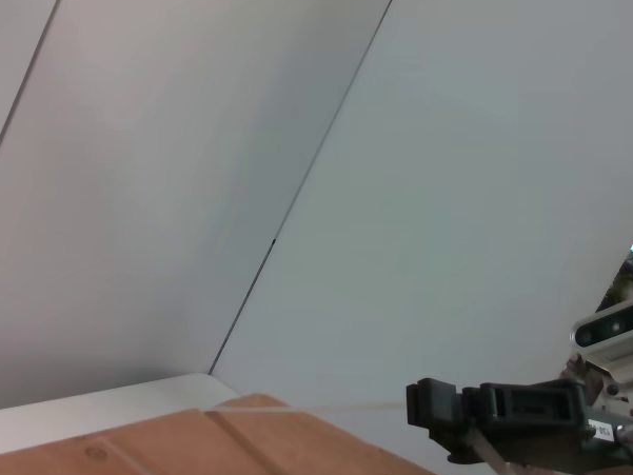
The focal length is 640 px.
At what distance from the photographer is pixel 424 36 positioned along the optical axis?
2.666ft

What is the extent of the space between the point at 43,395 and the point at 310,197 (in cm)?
40.7

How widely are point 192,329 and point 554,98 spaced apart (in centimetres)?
53.4

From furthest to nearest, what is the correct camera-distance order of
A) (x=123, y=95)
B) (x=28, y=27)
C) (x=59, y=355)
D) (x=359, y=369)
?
(x=359, y=369)
(x=59, y=355)
(x=123, y=95)
(x=28, y=27)

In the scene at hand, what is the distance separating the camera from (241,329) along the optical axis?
912 mm

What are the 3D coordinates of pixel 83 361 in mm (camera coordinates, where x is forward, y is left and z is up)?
(753, 272, -146)

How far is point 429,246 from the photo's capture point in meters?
0.795

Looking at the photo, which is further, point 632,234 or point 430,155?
point 430,155

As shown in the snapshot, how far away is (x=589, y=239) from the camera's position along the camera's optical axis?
28.16 inches

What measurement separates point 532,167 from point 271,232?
346mm

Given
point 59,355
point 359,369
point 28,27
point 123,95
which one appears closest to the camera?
point 28,27

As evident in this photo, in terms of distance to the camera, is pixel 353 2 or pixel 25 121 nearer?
pixel 25 121

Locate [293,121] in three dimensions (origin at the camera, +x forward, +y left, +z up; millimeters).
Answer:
(815, 29, 147)

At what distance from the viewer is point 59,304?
69.3 cm

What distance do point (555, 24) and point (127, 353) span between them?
0.640 m

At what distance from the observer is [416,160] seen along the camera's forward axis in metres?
0.809

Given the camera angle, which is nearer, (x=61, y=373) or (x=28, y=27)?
(x=28, y=27)

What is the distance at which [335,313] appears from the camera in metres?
0.848

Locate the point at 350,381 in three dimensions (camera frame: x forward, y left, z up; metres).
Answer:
(0.832, -0.044, -0.187)

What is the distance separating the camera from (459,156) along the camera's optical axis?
0.784 meters

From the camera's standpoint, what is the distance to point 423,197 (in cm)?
80.2

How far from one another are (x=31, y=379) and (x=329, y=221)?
0.405 m

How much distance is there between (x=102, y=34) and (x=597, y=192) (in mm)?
536
